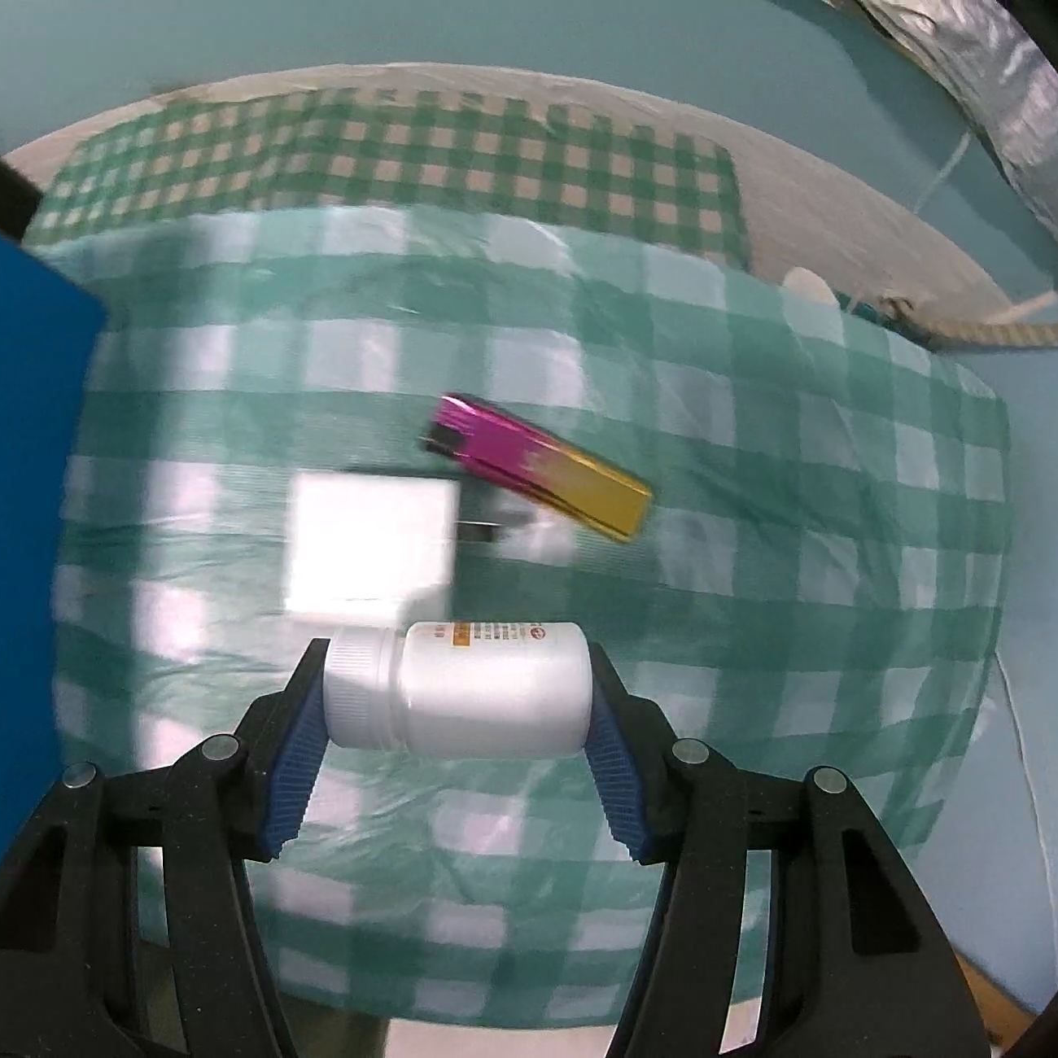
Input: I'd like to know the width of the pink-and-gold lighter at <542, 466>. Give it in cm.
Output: In reality, the pink-and-gold lighter at <542, 466> is 2.4 cm wide.
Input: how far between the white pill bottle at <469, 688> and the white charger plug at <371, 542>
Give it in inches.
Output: Measured point to point, the white pill bottle at <469, 688> and the white charger plug at <371, 542> are 2.4 in apart.
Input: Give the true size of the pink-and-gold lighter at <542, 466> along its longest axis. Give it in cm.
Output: Lengthwise, the pink-and-gold lighter at <542, 466> comes in at around 8.2 cm.
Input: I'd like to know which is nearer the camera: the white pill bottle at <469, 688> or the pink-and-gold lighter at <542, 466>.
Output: Between the white pill bottle at <469, 688> and the pink-and-gold lighter at <542, 466>, the one more in the foreground is the white pill bottle.
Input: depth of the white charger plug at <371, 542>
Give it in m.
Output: The white charger plug at <371, 542> is at a depth of 0.151 m.
